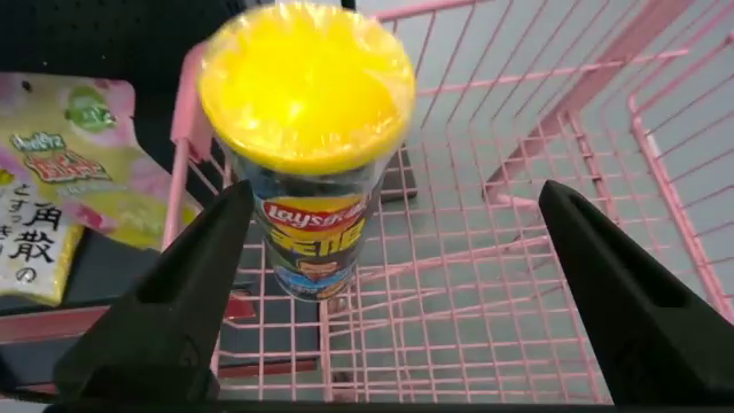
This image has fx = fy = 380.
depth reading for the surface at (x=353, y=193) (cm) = 13.8
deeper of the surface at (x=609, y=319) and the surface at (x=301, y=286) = surface at (x=301, y=286)
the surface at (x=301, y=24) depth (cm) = 13.1
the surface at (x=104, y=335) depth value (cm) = 6.8
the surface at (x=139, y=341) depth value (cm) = 6.7
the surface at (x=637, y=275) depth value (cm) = 8.7
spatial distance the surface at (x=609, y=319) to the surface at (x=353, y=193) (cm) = 8.5
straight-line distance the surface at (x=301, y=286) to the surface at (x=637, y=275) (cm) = 19.4
